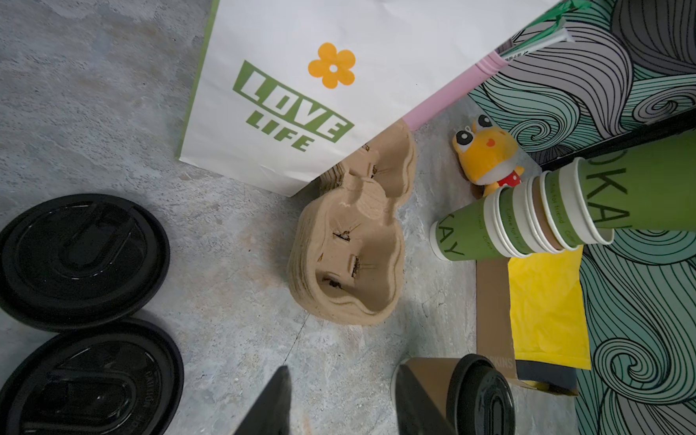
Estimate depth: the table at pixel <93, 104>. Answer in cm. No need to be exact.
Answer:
The table at pixel <93, 104> sits about 21cm away.
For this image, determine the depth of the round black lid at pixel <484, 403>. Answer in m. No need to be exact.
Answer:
0.23m from the camera.
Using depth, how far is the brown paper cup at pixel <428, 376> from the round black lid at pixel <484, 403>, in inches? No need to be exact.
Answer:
roughly 2in
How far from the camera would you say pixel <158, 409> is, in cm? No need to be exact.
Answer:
About 16cm from the camera.
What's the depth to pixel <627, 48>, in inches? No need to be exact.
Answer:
Its depth is about 21in.
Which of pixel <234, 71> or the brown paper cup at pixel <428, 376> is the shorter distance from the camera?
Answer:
Going with pixel <234, 71>.
